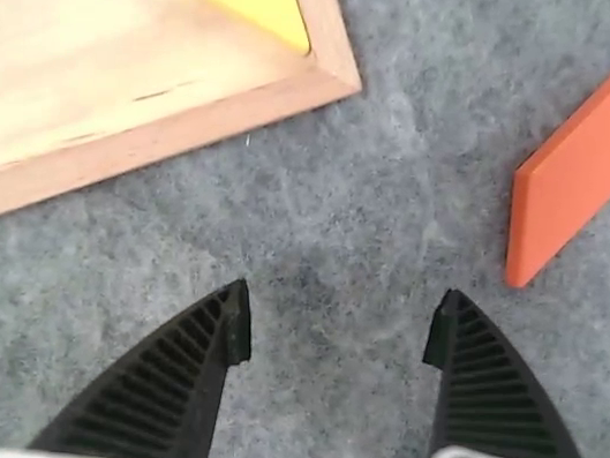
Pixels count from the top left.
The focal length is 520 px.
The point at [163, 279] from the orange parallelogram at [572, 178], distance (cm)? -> 12 cm
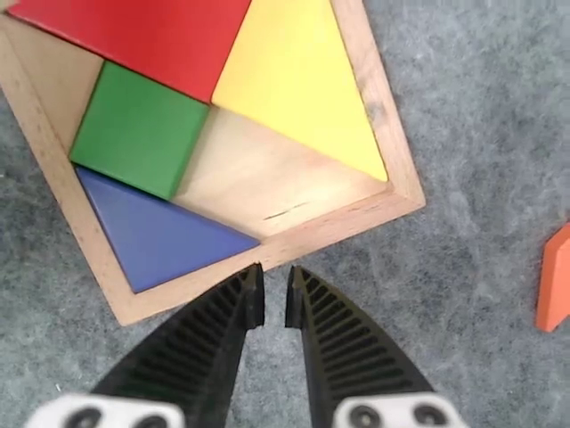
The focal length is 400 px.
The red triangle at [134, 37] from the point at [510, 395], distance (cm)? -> 20 cm
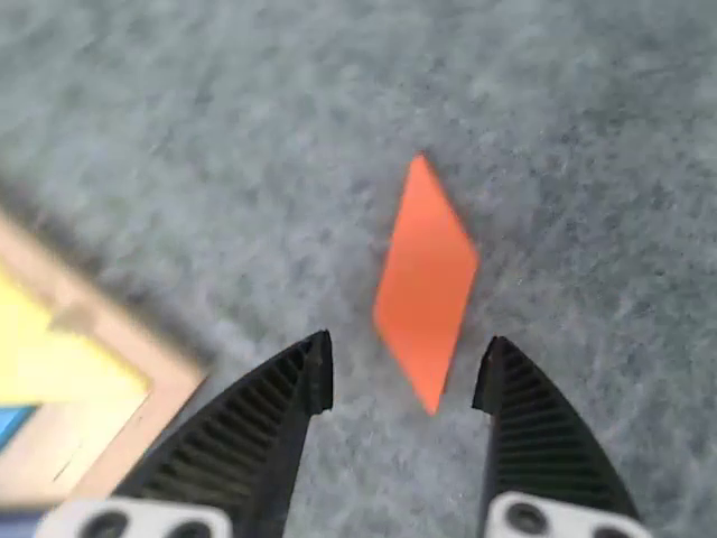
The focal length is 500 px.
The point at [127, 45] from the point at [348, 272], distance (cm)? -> 9 cm
